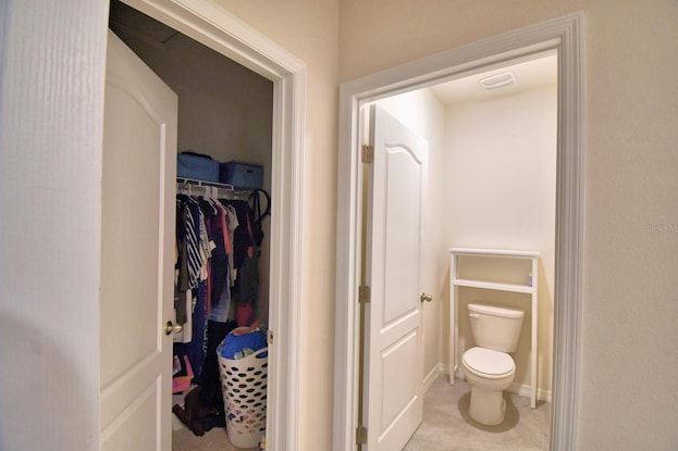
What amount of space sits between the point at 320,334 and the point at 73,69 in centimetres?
131

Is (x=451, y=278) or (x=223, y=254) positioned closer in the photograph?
(x=223, y=254)

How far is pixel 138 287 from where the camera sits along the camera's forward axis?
0.98 m

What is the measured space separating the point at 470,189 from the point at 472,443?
2022 millimetres

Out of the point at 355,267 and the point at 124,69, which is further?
the point at 355,267

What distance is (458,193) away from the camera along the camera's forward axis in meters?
2.76

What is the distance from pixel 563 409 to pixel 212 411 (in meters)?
2.07

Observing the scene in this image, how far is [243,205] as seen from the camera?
2.17m

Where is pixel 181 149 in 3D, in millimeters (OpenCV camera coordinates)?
(-1193, -575, 2128)

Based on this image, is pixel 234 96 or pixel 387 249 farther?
pixel 234 96

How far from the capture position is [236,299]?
2123 millimetres

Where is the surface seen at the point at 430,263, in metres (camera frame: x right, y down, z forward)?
(0.83, 0.35, 2.55)

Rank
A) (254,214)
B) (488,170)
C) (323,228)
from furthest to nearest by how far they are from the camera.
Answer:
(488,170) > (254,214) > (323,228)

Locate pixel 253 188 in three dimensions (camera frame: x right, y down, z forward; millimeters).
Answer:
(-680, -292, 2228)

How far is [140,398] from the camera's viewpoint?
39.5 inches

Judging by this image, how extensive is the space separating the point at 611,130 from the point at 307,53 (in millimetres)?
1130

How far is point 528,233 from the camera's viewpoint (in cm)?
242

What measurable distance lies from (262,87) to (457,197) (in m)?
2.02

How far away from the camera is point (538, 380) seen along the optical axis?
7.80 feet

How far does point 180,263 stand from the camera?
5.69 ft

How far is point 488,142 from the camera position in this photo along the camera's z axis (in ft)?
8.65

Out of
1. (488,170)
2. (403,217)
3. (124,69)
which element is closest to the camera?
(124,69)

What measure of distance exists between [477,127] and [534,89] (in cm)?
50
